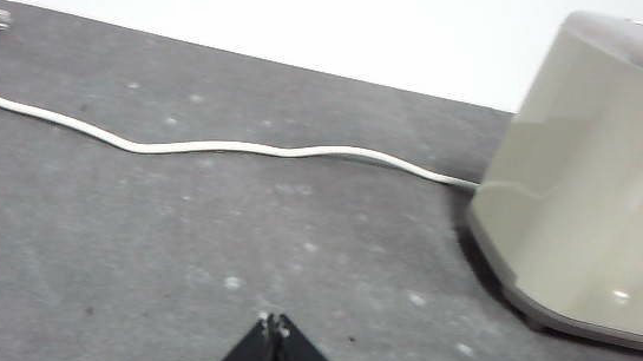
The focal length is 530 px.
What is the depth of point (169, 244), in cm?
34.4
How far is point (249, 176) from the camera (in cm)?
44.6
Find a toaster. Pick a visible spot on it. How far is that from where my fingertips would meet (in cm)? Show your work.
Where the fingertips would meet: pixel (278, 353), depth ≈ 12.3 cm
Toaster: pixel (578, 189), depth ≈ 31.2 cm
Ahead = object depth − fingertip depth = 31.2 − 12.3 = 18.9 cm
Right of the fingertips ≈ 17.5 cm
Down from the fingertips ≈ -5.0 cm
Total distance = √(ahead² + right² + down²) = √(18.9² + 17.5² + (-5.0)²) = 26.2 cm
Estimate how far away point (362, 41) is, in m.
0.743
